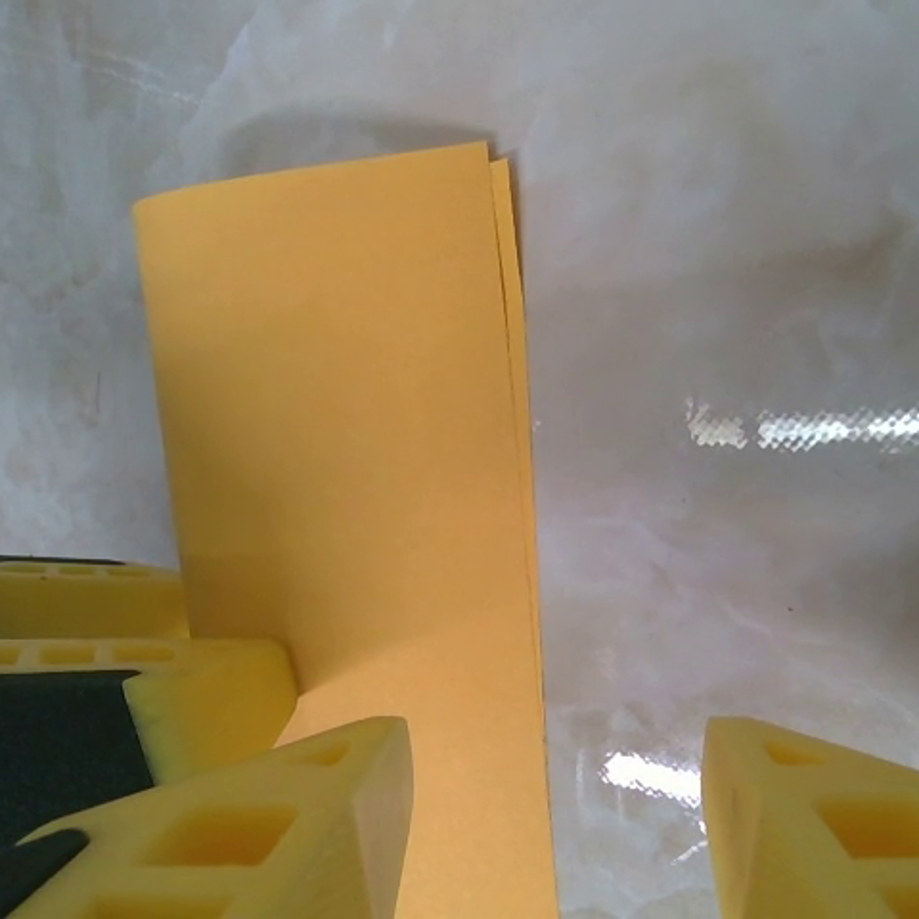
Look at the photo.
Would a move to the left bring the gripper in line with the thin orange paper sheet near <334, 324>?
Yes

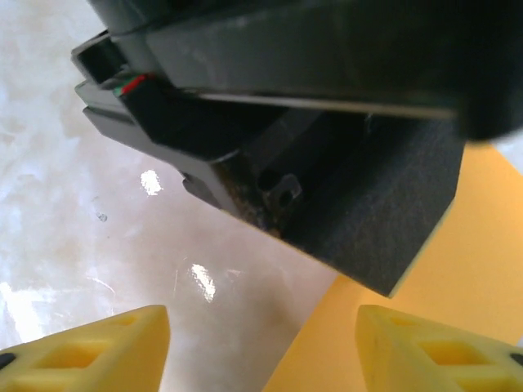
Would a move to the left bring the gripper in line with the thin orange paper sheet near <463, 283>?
No

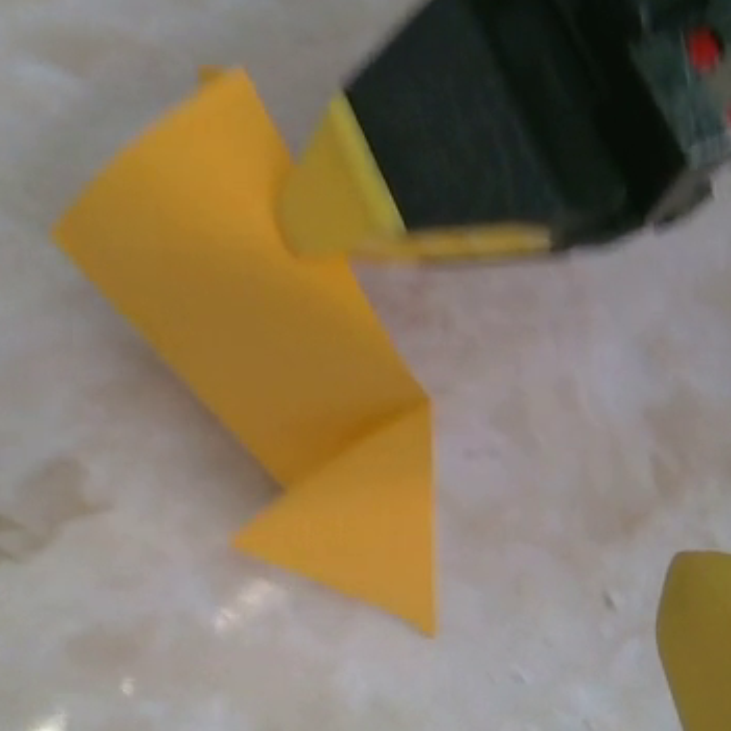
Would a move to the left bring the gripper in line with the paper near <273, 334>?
Yes

